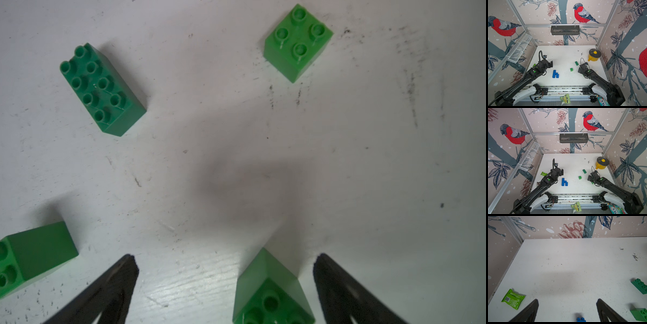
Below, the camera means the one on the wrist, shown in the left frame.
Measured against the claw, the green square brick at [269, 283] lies right.
